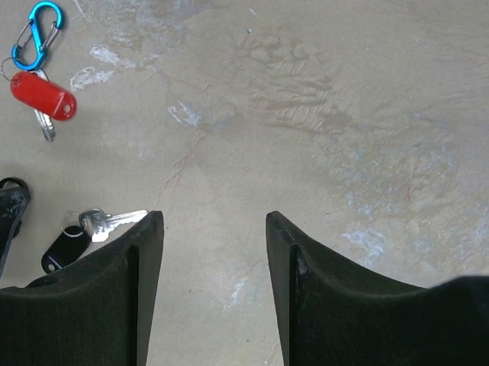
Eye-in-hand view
Operator: Do you know how wide the red-tagged key near x=40, y=94 is? No need to be exact. Tell me briefly.
Robot: The estimated width of the red-tagged key near x=40, y=94 is 2 cm.
Operator: Please, the length of the red-tagged key near x=40, y=94? No need to be exact. Tell me briefly.
Robot: Judging from the image, the red-tagged key near x=40, y=94 is about 5 cm long.
